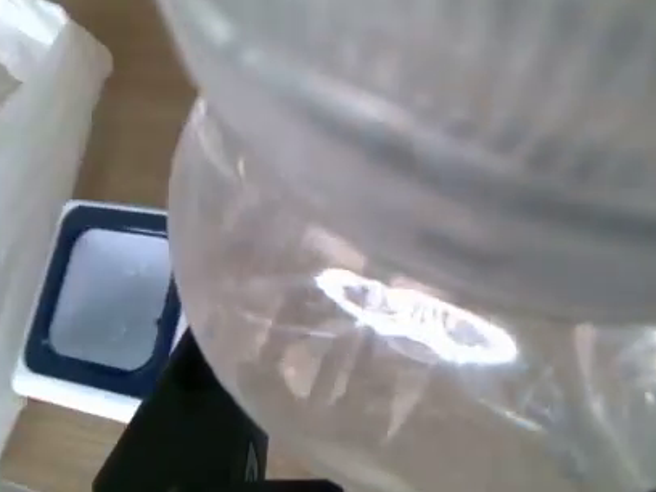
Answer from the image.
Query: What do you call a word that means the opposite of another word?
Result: An antonym
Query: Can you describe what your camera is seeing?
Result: A clear plastic container with a ridged lid fills much of the view, with a dark-blue-rimmed white object and some white material on a brown wooden-looking surface behind it.
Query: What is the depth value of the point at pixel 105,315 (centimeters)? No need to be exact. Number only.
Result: 28
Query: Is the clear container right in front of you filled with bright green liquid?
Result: No, there's no bright green liquid in it.
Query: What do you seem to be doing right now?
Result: Possibly handling a clear plastic container
